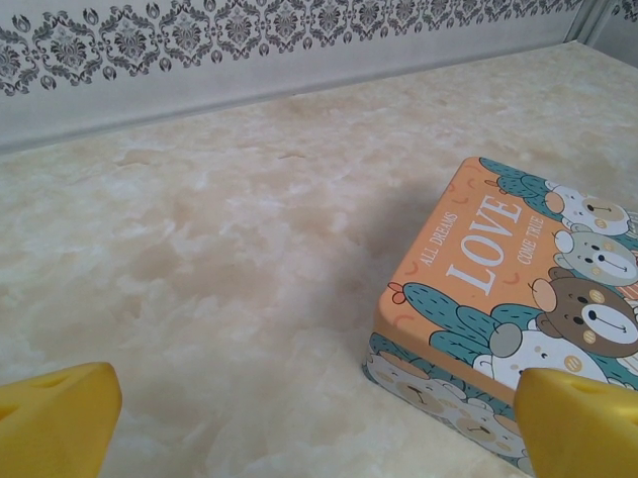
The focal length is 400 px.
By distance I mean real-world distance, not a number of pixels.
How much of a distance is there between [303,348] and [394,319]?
87 mm

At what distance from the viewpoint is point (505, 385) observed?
0.593 ft

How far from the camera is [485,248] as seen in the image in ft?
0.781

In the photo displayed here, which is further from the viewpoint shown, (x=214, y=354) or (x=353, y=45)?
(x=353, y=45)

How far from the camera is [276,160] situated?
15.98 inches

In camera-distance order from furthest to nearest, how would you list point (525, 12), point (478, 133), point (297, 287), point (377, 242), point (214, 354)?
point (525, 12) → point (478, 133) → point (377, 242) → point (297, 287) → point (214, 354)

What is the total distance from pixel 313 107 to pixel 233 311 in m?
0.295

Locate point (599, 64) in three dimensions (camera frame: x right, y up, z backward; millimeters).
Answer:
(440, 275, -625)

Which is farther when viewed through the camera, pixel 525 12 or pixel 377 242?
pixel 525 12

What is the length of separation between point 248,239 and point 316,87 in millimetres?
298

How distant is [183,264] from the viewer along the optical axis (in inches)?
12.14

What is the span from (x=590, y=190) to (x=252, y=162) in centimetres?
34.4

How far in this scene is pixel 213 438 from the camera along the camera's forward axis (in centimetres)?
22.4

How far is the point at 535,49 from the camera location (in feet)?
2.284

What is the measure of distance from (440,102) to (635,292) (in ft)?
1.162

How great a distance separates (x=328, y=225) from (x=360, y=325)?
100mm

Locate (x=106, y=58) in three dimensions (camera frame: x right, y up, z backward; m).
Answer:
(-0.225, 0.192, -0.415)

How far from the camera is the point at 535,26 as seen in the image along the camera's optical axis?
68.2cm

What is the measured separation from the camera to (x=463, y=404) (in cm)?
21.1

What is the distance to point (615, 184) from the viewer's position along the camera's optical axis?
41.2 cm

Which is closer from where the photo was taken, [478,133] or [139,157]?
[139,157]

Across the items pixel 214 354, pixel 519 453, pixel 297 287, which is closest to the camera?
pixel 519 453

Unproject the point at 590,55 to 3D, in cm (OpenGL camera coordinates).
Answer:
(44.4, 30.0, -65.0)
